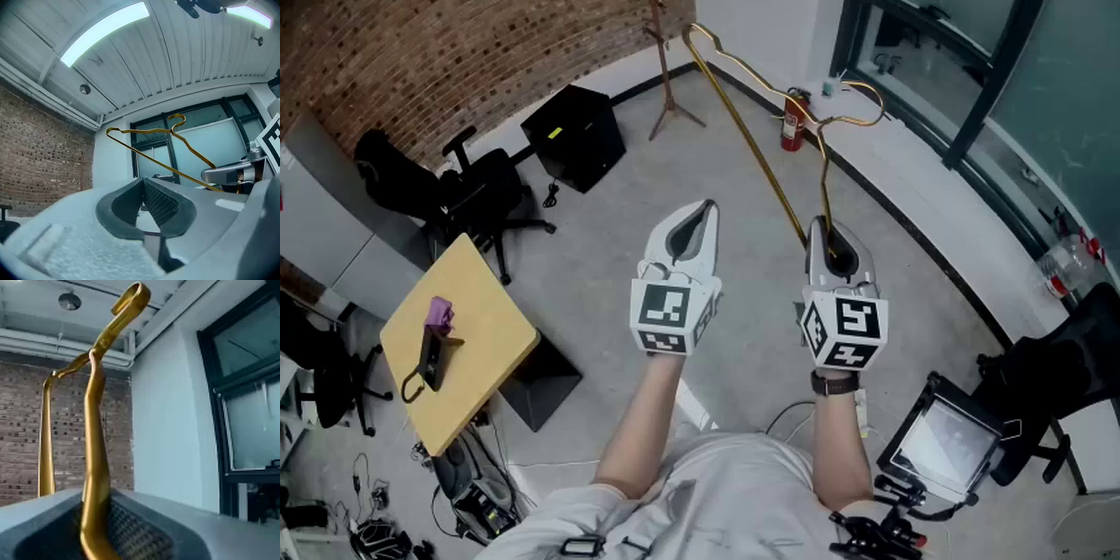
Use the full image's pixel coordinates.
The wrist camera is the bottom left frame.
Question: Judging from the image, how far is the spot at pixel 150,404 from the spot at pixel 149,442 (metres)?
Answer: Roughly 0.46 metres

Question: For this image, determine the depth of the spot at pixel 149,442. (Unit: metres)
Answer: Roughly 2.22 metres

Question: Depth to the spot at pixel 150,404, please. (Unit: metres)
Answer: Roughly 2.26 metres

